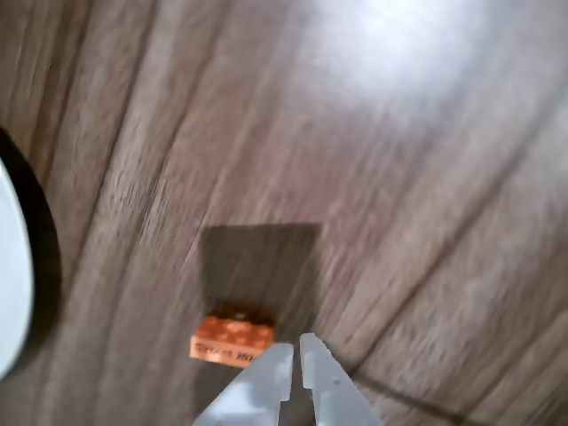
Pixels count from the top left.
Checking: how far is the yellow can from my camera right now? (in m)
I can't tell, because I don't see any yellow can.
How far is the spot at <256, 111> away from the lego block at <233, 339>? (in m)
I get 0.101 meters.
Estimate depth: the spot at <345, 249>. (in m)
0.137 meters from the camera.
